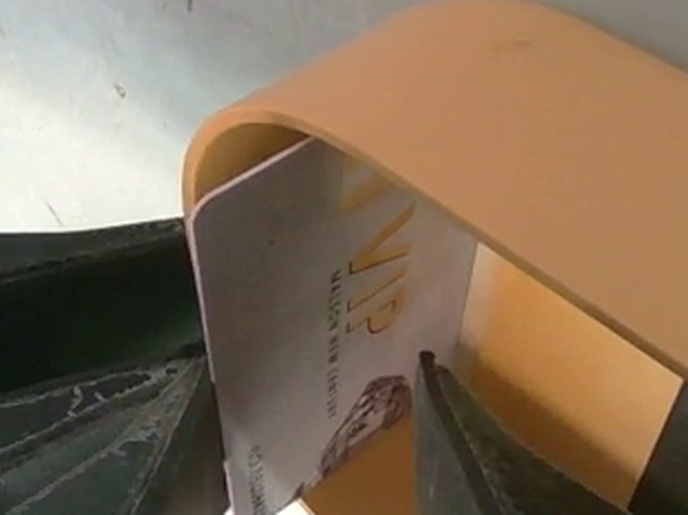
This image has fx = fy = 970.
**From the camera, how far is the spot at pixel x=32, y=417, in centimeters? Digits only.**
15.0

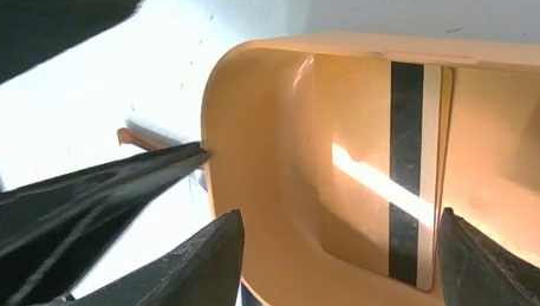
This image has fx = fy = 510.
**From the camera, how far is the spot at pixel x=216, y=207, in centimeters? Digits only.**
19.2

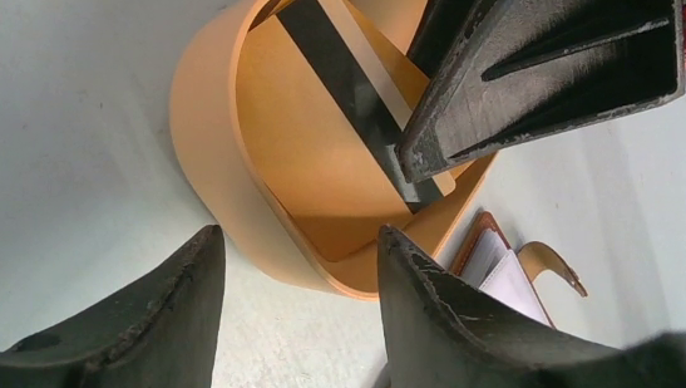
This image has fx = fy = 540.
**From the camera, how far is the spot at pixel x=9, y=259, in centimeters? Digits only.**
13.3

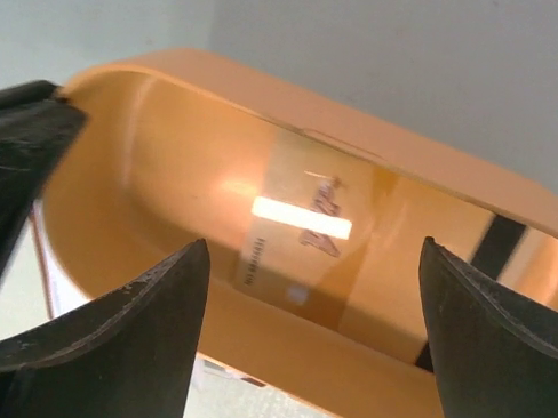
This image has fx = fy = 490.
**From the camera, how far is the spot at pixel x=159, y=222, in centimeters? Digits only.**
21.5

